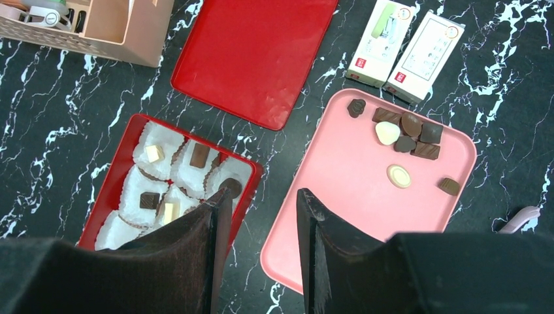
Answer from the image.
How far do I need to slide sideways to line up with the red box at pixel (106, 204)? In m, please. Digits only. Positive means left.
0.252
How far am I from the pink tray at pixel (347, 160), measured at the fingertips? In m, please. Digits only.
0.295
Moving forward 0.4m along where it's aimed, does the hand stay short of the red box at pixel (106, 204)?
No.
Please say distance from gripper finger tip until the dark brown chocolate at pixel (410, 122). In m, please. Digits only.
0.323
